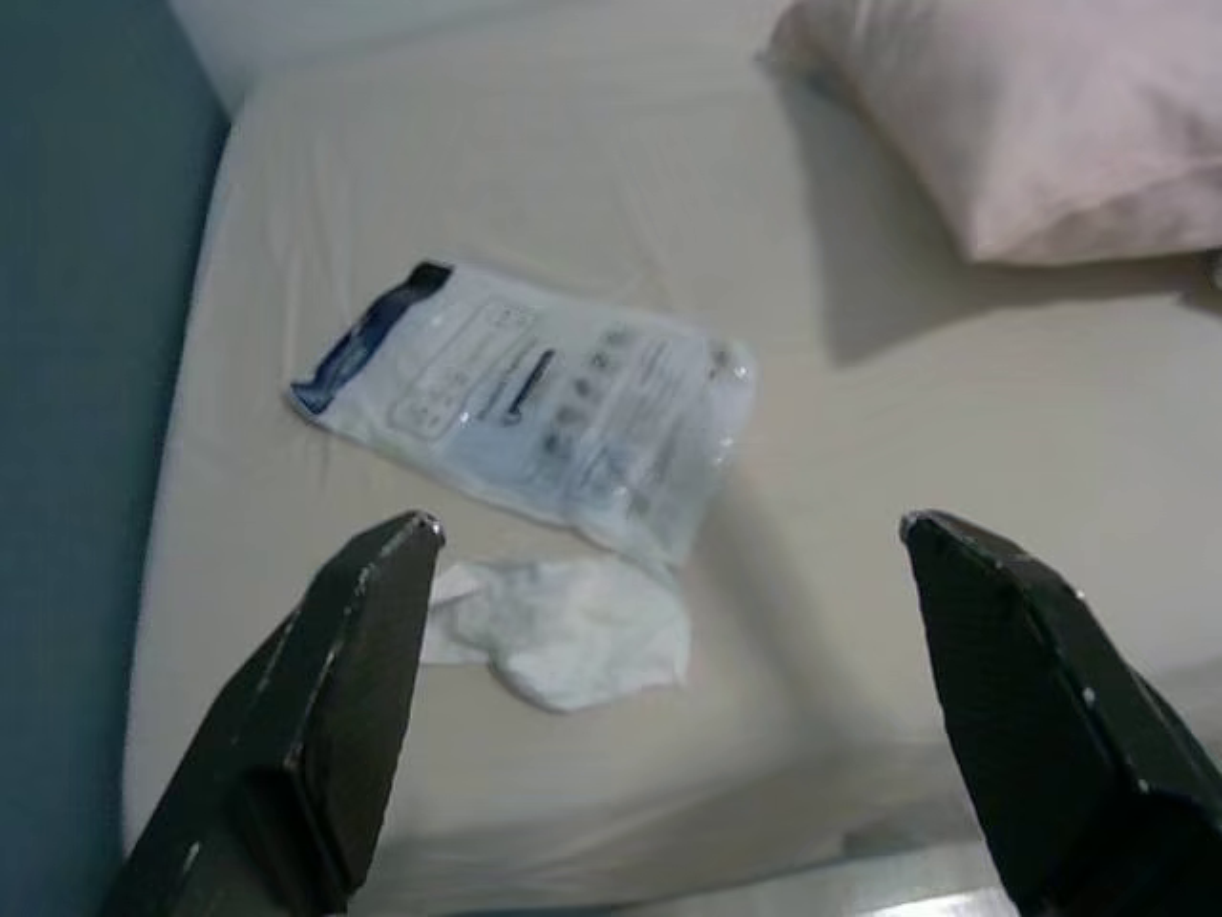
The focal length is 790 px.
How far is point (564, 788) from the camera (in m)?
0.42
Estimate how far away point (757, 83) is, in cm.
74.3
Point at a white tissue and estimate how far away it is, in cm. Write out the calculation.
Position in the image: (579, 635)
Edges: (553, 562), (559, 711)
Apparent span = √((559 - 553)² + (711 - 562)²) = 149 px
Actual span ≈ 9.0 cm
Distance = focal length × actual span / apparent span = 790 × 9.0 / 149 = 47.7 cm
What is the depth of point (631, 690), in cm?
43.7
